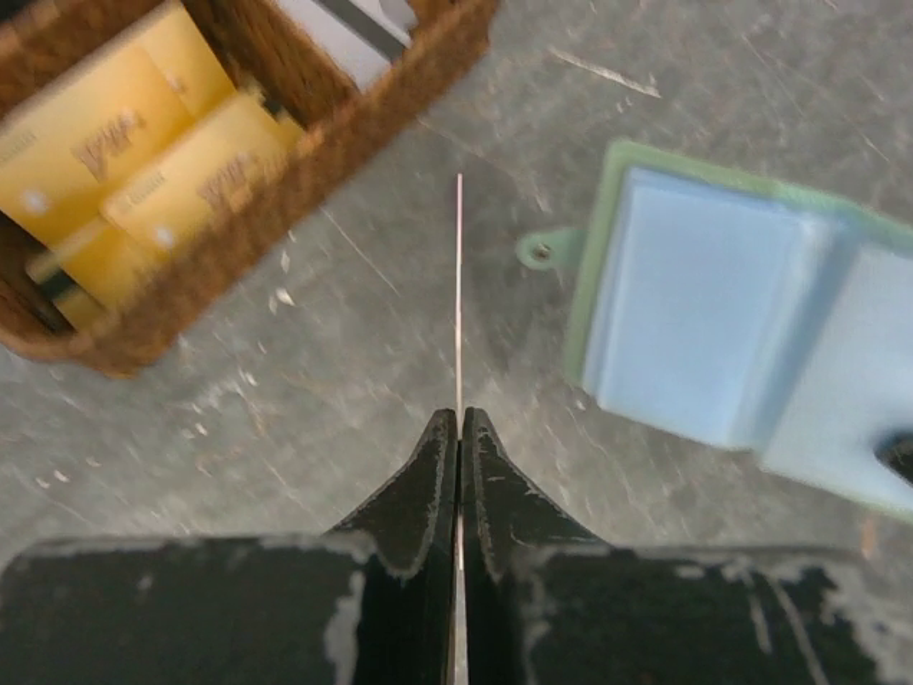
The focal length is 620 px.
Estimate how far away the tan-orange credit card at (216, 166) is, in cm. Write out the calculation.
Physical size ≈ 9.0 cm
Endpoints: (132, 235), (283, 113)
Size in pixels = √((283 - 132)² + (235 - 113)²) = 194 px
Depth = focal length × physical size / size in pixels = 620 × 9.0 / 194 = 28.8 cm
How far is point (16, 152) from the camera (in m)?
0.24
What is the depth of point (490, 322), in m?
0.32
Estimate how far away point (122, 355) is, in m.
0.25
